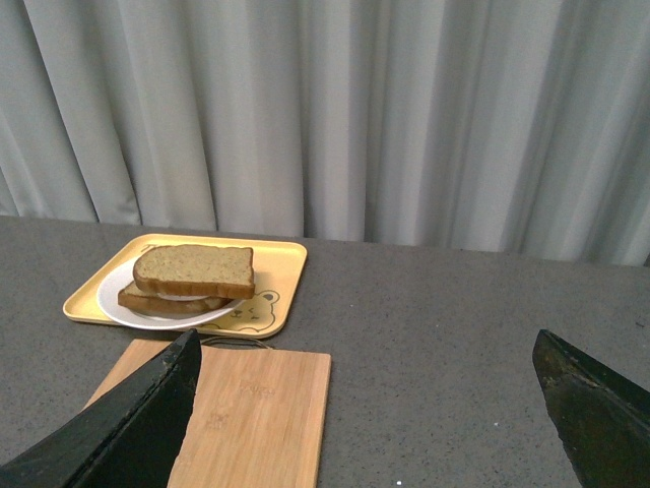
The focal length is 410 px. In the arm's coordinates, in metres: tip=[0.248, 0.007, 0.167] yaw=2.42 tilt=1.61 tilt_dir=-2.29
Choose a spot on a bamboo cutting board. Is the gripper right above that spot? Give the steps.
Bamboo cutting board: pixel (245, 417)
Spot straight below the gripper: below the image
Error right in the image ≈ -0.094 m
Error up in the image ≈ 0.185 m
Image right, in the arm's axes = (cos(yaw), sin(yaw)) = (cos(2.42), sin(2.42)) = (-0.751, 0.661)
Image up, in the arm's axes = (-sin(yaw), cos(yaw)) = (-0.661, -0.751)
Move = error right × image right + error up × image up = -0.094 × (-0.751, 0.661) + 0.185 × (-0.661, -0.751) = (-0.052, -0.201) m
Goal = tip + move = (0.248, 0.007) + (-0.052, -0.201) = (0.196, -0.194) m
Length of the move = √((-0.052)² + (-0.201)²) = 0.208 m
Lined up (within 0.02 m)? 0.208 ≥ 0.02, so no
